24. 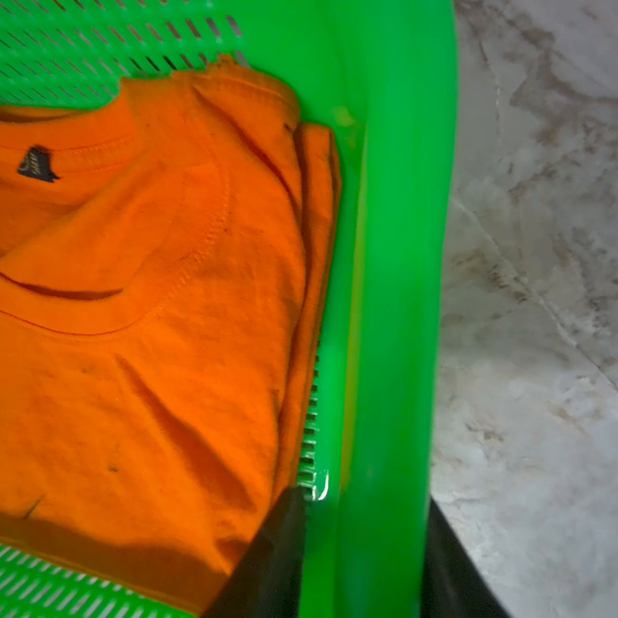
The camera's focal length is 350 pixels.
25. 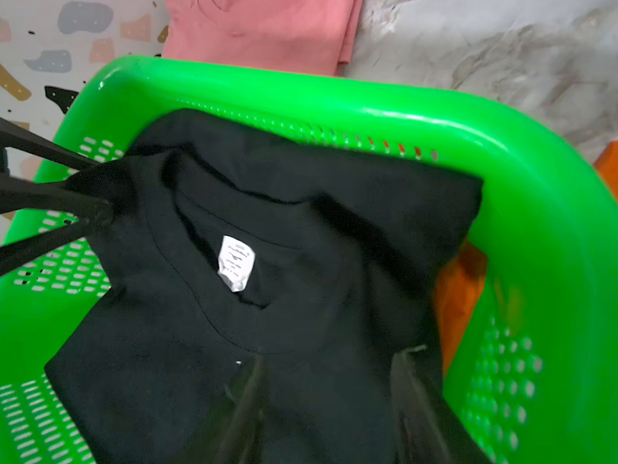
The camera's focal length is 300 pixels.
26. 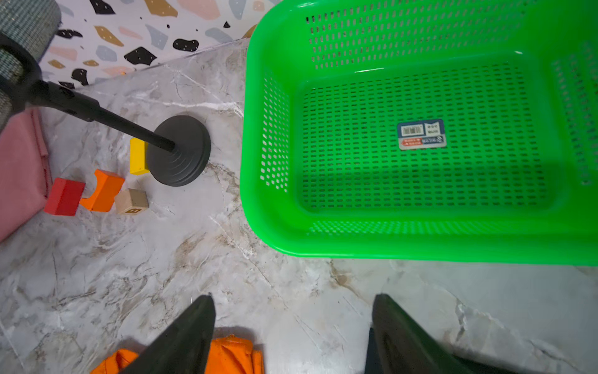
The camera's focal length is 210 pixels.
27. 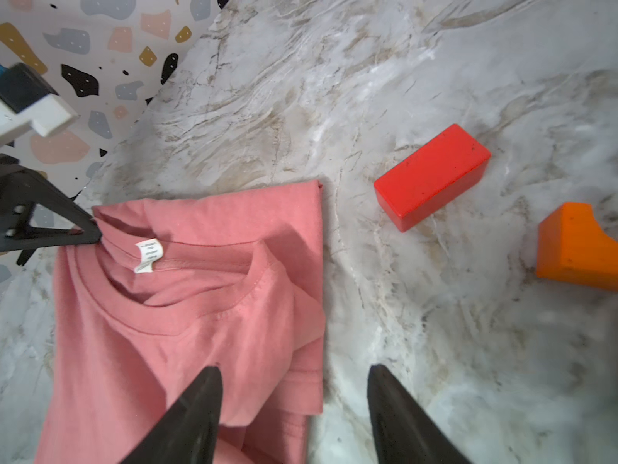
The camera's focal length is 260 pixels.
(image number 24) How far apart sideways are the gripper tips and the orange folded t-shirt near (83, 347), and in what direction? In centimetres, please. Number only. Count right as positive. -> -12.4
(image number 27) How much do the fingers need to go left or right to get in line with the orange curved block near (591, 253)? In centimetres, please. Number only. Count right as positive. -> 13.0
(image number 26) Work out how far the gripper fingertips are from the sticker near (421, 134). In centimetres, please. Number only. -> 26.3
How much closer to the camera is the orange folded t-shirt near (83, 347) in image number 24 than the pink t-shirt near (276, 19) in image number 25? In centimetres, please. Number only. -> 14.4
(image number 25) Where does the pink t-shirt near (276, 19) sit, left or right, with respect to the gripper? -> left
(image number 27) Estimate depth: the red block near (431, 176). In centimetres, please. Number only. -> 15.0
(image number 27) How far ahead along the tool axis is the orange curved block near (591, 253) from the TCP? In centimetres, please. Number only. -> 3.6
